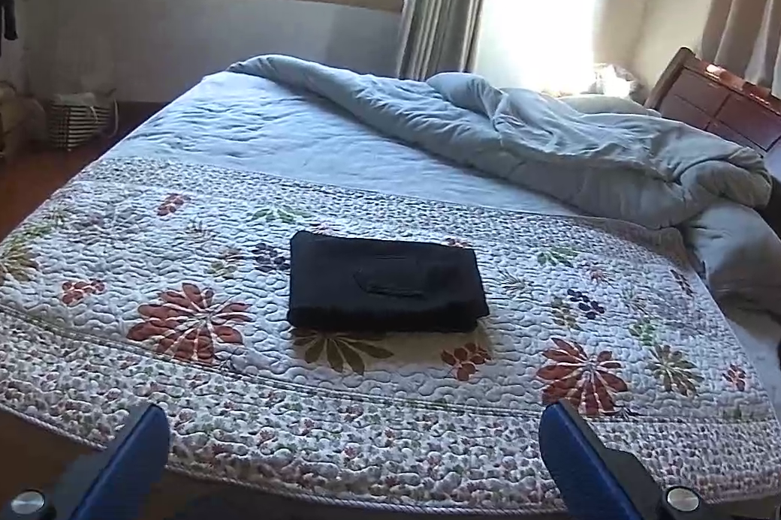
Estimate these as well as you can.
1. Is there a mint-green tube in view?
no
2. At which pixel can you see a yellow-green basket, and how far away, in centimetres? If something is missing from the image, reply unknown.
unknown
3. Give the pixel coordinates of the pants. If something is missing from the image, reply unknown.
x=386, y=292
